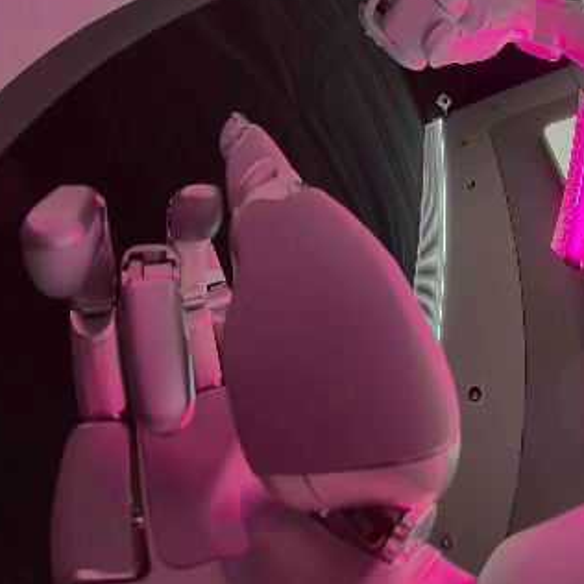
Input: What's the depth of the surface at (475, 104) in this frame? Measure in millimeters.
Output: I'd say 1964 millimeters.
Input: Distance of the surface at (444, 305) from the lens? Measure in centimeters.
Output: I'd say 142.8 centimeters.
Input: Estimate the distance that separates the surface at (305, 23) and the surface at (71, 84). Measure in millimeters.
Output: I'd say 1188 millimeters.
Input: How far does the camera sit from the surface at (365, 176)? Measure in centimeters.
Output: Looks like 118.0 centimeters.
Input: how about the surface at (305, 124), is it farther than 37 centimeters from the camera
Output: yes
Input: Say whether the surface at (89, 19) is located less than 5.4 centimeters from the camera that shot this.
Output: no
